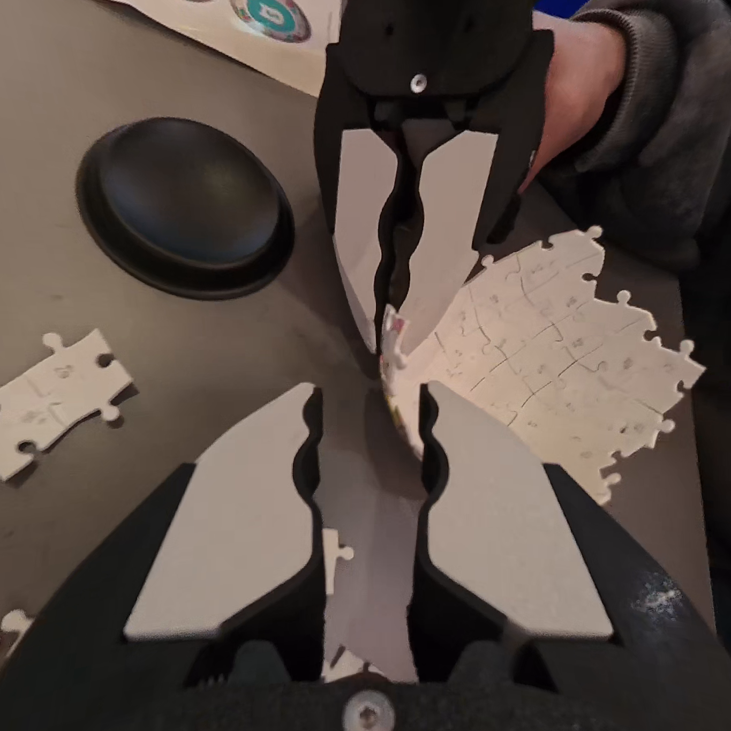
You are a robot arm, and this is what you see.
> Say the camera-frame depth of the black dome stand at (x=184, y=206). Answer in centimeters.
19.8cm.
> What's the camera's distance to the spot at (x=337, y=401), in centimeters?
20.7cm.
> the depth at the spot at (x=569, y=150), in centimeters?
29.1cm.
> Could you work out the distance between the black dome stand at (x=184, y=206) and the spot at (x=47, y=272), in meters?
0.059m.
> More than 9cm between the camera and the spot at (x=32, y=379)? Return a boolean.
True
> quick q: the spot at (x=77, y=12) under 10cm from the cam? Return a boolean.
False
